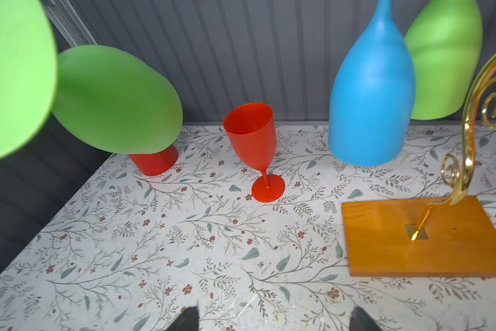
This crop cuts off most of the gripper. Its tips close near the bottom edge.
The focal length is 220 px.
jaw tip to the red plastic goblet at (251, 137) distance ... 276 mm
